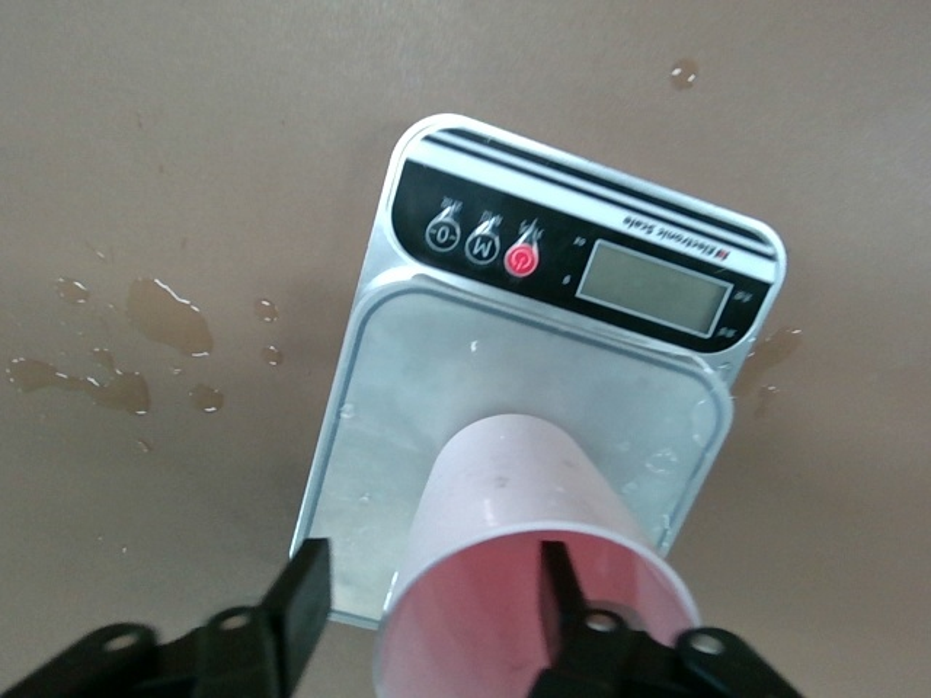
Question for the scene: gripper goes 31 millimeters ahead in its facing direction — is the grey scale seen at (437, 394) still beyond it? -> yep
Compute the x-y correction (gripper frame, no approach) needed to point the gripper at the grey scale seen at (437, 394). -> left by 2 millimeters, up by 44 millimeters
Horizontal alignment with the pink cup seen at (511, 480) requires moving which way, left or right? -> right
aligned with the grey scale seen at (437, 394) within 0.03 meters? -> nope
